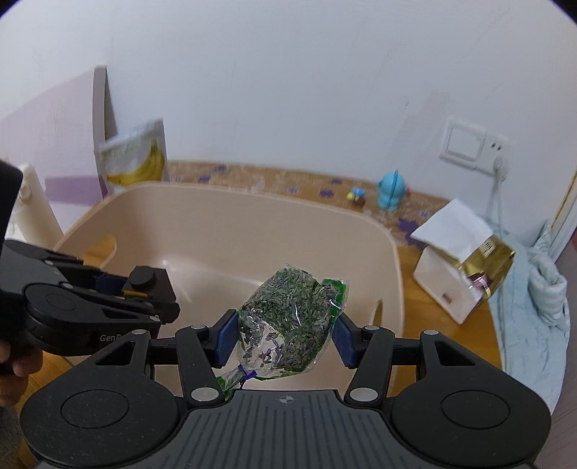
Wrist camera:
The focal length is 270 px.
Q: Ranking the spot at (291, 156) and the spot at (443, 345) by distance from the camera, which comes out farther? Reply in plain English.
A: Between the spot at (443, 345) and the spot at (291, 156), the one that lies farther from the camera is the spot at (291, 156).
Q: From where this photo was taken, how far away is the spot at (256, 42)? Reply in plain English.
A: Relative to the camera, the spot at (256, 42) sits at a depth of 385 millimeters.
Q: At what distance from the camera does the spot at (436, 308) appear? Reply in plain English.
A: As far as I can tell, the spot at (436, 308) is 297 millimeters from the camera.
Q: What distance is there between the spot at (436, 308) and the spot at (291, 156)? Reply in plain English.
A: In the real scene, the spot at (436, 308) and the spot at (291, 156) are separated by 402 millimeters, point to point.
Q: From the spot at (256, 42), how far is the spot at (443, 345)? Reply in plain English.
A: Taking depth into account, the spot at (256, 42) and the spot at (443, 345) are 534 millimeters apart.
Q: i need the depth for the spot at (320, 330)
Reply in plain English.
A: As far as I can tell, the spot at (320, 330) is 125 millimeters from the camera.
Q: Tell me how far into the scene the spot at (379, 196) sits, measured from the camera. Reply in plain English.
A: In this image, the depth of the spot at (379, 196) is roughly 456 millimeters.
